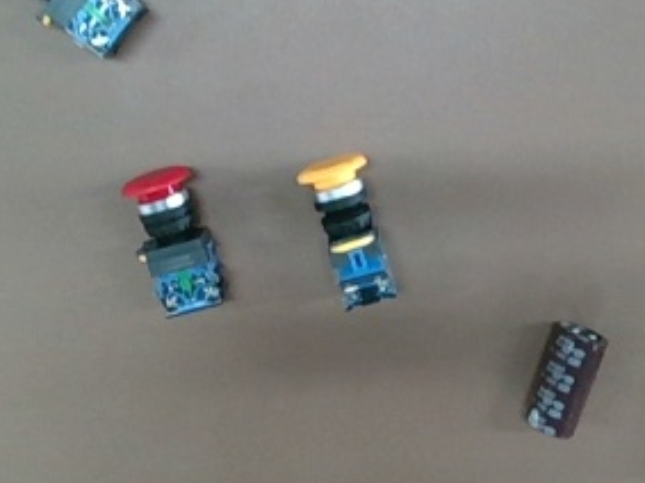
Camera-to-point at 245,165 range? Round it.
Depth: 19 inches.
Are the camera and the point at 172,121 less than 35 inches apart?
Yes
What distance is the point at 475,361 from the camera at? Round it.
Maybe 20 inches.
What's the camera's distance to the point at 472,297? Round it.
About 20 inches.
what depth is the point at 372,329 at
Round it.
Close to 20 inches.
